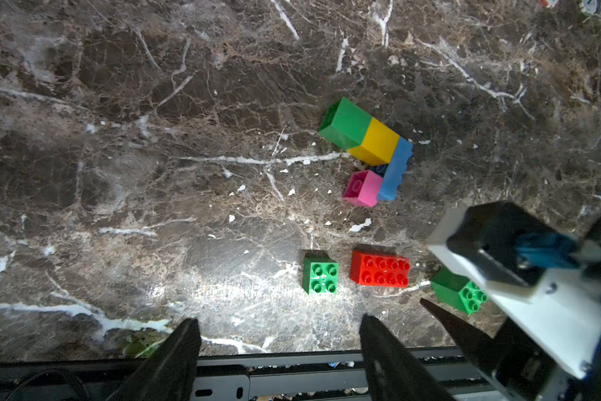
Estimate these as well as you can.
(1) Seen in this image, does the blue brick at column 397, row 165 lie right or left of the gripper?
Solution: Right.
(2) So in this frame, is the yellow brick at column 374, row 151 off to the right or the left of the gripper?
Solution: Right.
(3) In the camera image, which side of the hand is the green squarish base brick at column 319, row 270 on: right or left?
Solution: Right.
